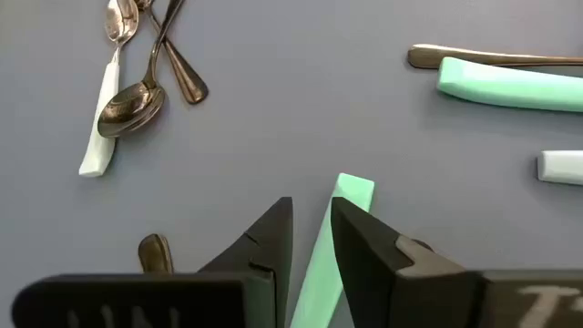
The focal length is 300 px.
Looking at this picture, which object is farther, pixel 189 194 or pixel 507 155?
pixel 189 194

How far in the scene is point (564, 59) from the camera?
0.16 meters

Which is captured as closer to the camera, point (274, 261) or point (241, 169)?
point (274, 261)

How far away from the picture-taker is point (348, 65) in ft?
0.62

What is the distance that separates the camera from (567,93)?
144 millimetres

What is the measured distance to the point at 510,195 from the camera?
0.14 metres

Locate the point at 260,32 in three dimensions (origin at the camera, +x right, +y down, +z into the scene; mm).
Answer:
(-23, -95, 213)

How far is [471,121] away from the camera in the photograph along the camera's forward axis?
0.521 feet

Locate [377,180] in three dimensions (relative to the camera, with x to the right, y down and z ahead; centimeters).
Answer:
(4.6, 0.9, 15.8)

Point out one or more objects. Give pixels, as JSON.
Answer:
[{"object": "teal-handled spoon", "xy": [351, 195]}]

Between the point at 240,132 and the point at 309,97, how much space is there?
0.05 m

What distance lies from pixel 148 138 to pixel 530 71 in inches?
9.21

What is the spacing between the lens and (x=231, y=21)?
0.22 metres

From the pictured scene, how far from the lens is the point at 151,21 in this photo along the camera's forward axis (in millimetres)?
239

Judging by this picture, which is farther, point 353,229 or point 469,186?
point 469,186

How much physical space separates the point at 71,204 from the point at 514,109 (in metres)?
0.27

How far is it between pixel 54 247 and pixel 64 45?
6.95 inches

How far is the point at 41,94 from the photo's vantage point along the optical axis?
0.24m
